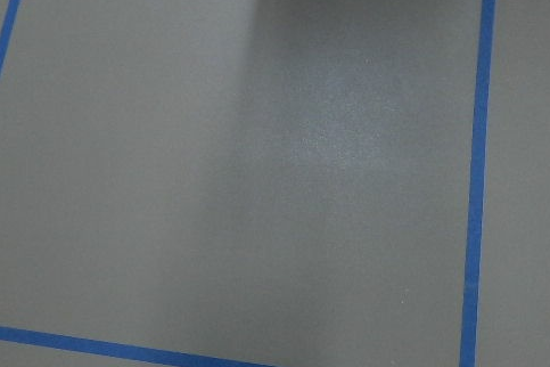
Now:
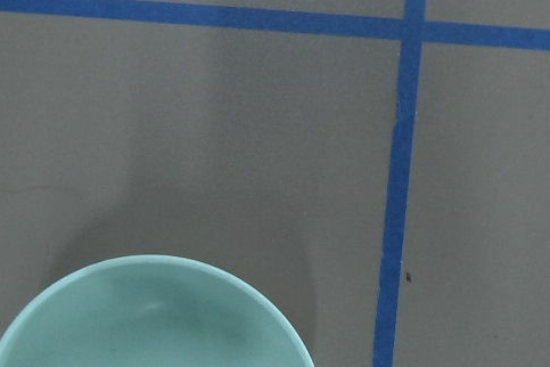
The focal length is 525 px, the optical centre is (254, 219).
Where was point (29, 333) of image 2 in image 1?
out of view
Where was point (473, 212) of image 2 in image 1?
out of view
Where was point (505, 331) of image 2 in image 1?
out of view
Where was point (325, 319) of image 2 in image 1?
out of view
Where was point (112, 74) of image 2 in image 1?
out of view
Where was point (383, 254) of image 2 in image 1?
out of view
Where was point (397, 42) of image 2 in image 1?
out of view
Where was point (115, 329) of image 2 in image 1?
out of view
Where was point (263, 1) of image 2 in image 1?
out of view
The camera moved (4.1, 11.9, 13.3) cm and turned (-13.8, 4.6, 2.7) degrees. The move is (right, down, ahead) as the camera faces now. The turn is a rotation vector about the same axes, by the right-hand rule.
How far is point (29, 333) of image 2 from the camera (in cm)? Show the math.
Same point in image 1: out of view, so can't triangulate
Depth ≈ 20.8 cm
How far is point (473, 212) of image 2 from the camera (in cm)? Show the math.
Same point in image 1: out of view, so can't triangulate
Depth ≈ 25.4 cm
